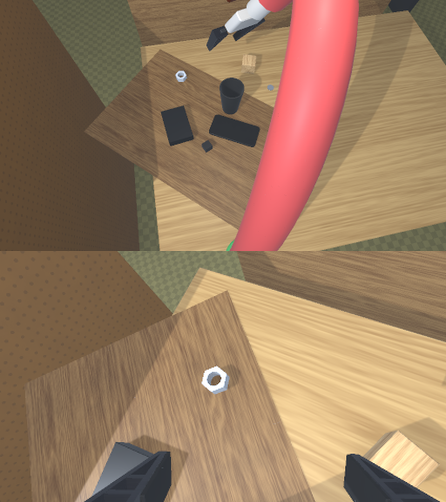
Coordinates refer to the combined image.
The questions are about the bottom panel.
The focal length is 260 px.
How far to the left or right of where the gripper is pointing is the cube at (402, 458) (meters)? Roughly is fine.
right 0.15 meters
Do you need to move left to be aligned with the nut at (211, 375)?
yes
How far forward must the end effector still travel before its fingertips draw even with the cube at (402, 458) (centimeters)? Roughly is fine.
12 centimeters
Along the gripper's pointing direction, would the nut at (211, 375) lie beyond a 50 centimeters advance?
no
